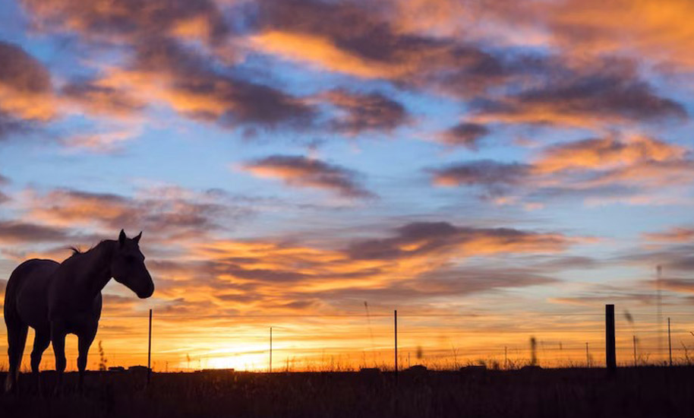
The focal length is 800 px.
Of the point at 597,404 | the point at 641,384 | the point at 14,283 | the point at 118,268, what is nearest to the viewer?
the point at 597,404

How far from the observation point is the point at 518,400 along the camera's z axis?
1058 centimetres

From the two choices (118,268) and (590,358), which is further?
(590,358)

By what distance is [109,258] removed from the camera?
590 inches

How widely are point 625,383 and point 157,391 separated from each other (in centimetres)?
832

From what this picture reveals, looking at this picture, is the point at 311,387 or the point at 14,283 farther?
the point at 14,283

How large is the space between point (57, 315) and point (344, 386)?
5.73 meters

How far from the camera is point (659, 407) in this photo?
10254 mm

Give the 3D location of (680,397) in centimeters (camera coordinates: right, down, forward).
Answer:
(450, 254, 1073)

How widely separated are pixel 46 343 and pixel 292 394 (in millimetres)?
6875

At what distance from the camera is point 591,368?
29.8 meters

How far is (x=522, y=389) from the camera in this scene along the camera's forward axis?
13.1m

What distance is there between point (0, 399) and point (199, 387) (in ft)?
11.8

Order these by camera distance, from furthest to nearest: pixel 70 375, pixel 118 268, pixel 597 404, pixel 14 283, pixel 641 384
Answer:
pixel 70 375 > pixel 14 283 > pixel 118 268 > pixel 641 384 > pixel 597 404

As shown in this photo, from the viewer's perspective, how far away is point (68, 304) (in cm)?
1514

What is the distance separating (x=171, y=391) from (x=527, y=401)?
7.24 metres

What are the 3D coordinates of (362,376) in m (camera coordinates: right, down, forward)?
(0.43, 4.63, 22.04)

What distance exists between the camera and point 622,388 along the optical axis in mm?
12129

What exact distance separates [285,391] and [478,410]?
4183 millimetres

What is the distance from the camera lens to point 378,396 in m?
12.5

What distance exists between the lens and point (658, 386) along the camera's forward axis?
12.4m

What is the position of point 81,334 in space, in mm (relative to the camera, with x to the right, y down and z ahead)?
(-5109, 2419, 15377)

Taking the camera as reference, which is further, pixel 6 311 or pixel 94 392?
pixel 6 311
